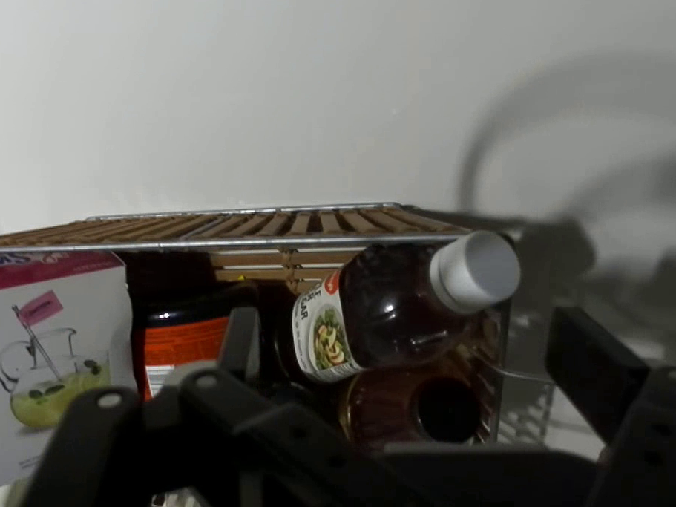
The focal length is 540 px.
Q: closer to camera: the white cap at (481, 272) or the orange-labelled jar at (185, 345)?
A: the white cap
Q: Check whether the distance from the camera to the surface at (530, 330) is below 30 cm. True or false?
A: false
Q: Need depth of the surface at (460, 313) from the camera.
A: 22.8 cm
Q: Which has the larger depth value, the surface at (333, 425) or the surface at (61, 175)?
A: the surface at (61, 175)
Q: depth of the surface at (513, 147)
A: 32.9 cm
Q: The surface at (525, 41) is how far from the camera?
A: 29.8 cm
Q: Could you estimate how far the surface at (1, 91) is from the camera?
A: 36.9 cm
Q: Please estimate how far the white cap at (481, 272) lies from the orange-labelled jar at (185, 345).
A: 18.6 cm
